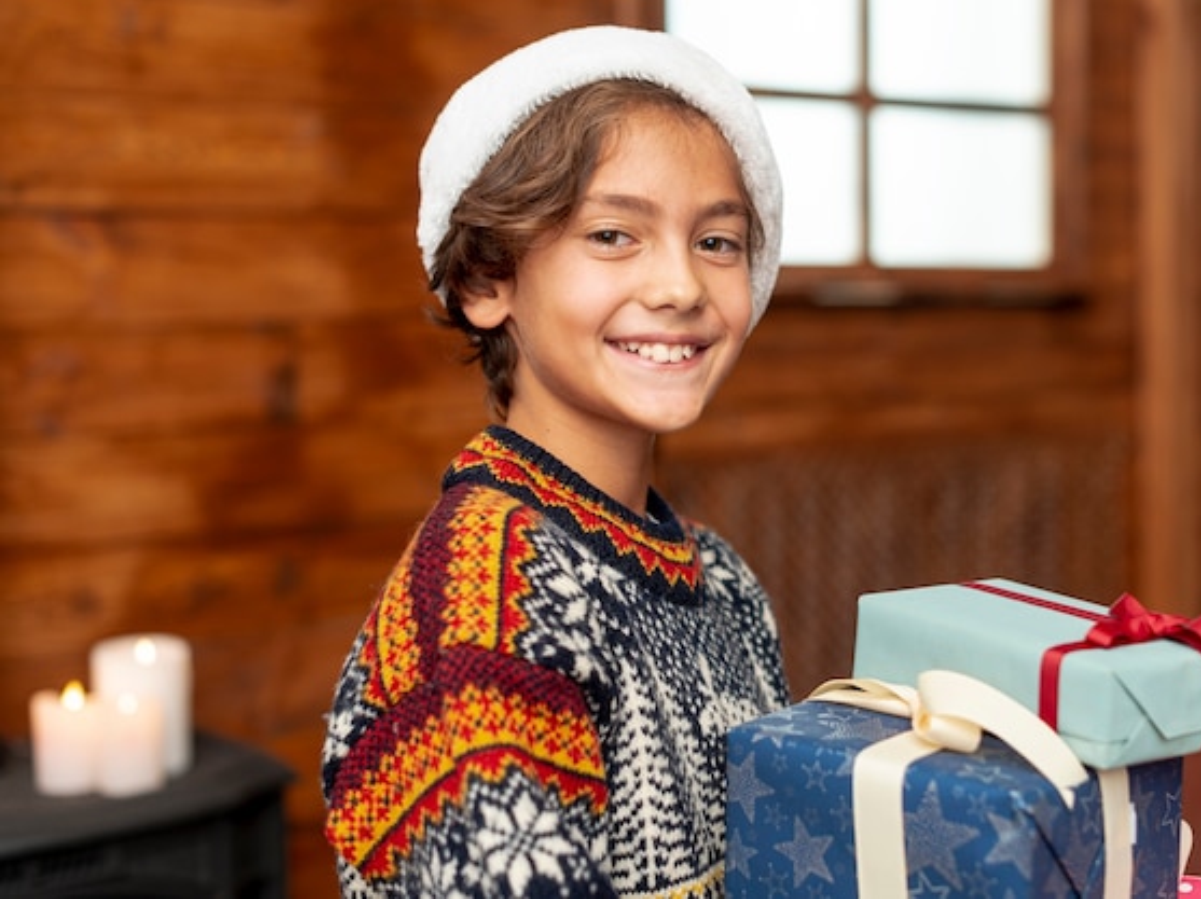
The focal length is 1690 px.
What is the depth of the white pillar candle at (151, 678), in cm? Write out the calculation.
Edge pixels: (169, 634), (169, 776)
Physical size ~ 16.3 cm
Size in the image = 776 - 634 = 142 px
Depth = focal length * physical size / size in the image = 1690 * 16.3 / 142 = 194.0 cm
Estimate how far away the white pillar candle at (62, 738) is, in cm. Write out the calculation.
Edge pixels: (70, 681), (76, 796)
Physical size ~ 12.4 cm
Size in the image = sqrt((76 - 70)**2 + (796 - 681)**2) = 115 px
Depth = focal length * physical size / size in the image = 1690 * 12.4 / 115 = 182.2 cm
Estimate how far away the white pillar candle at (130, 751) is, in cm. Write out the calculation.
Edge pixels: (131, 692), (130, 796)
Physical size ~ 11.4 cm
Size in the image = sqrt((131 - 130)**2 + (796 - 692)**2) = 104 px
Depth = focal length * physical size / size in the image = 1690 * 11.4 / 104 = 185.2 cm
